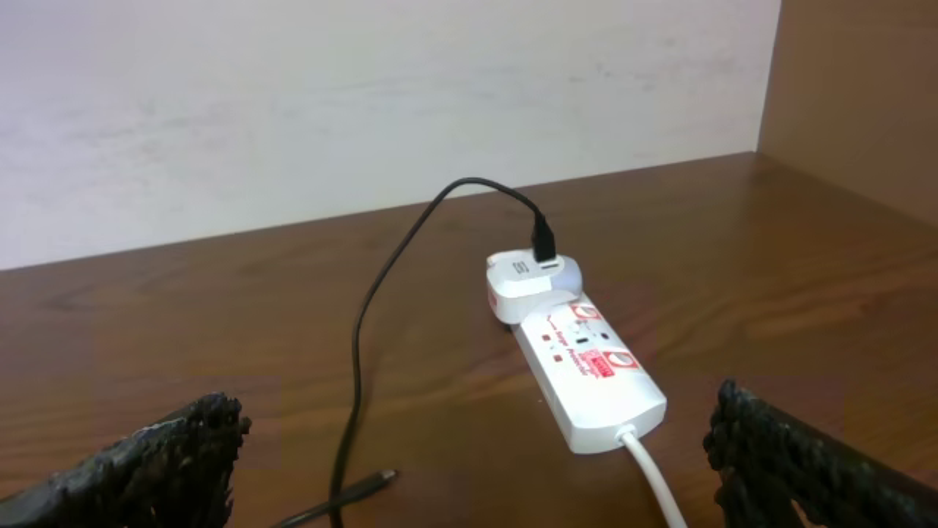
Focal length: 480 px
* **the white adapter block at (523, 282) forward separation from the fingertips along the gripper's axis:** 24 cm
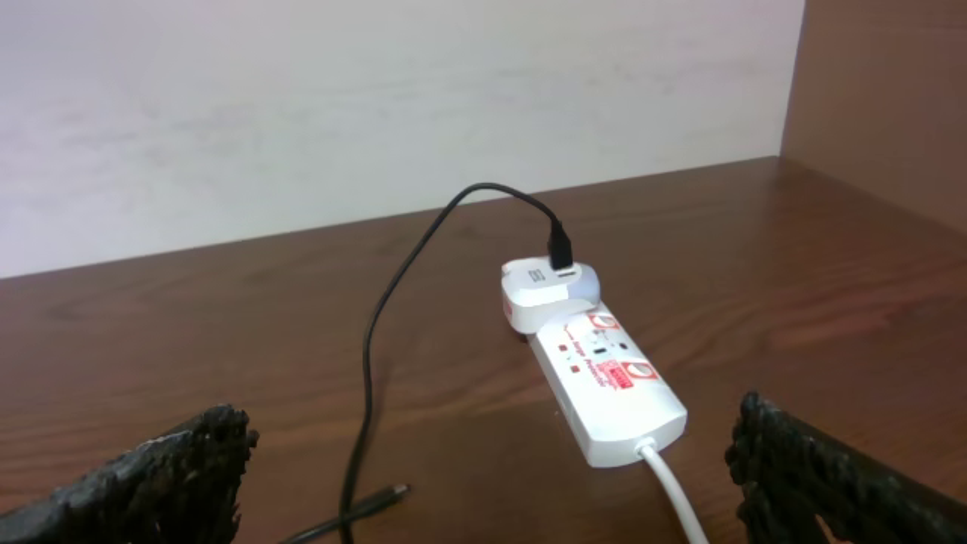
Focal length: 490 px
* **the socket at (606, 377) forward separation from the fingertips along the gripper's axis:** 18 cm
